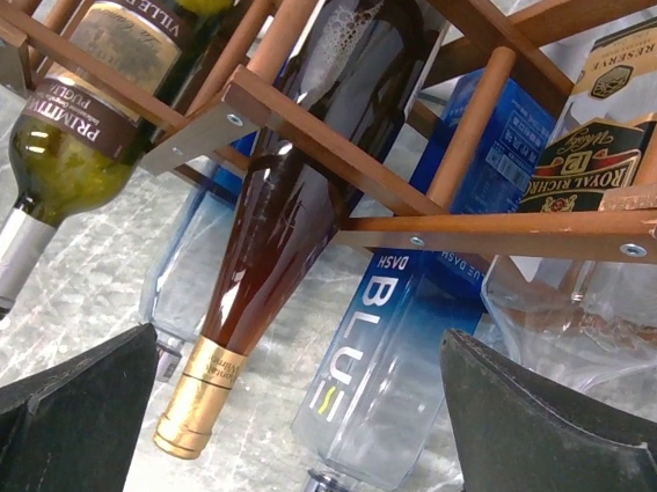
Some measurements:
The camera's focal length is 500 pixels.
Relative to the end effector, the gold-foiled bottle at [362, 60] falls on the right.
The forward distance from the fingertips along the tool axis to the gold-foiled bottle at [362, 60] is 17.4 centimetres.
